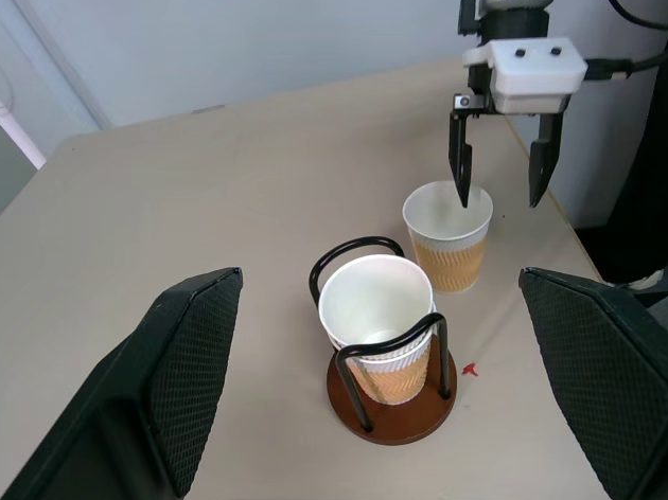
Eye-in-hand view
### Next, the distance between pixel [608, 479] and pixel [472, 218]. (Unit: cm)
About 29.8 centimeters, straight-line.

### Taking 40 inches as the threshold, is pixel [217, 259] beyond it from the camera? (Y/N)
N

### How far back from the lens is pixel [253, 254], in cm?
45.8 centimeters.

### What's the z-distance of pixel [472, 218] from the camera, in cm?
The depth is 35.4 centimeters.

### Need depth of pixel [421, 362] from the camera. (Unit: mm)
About 276 millimeters from the camera.

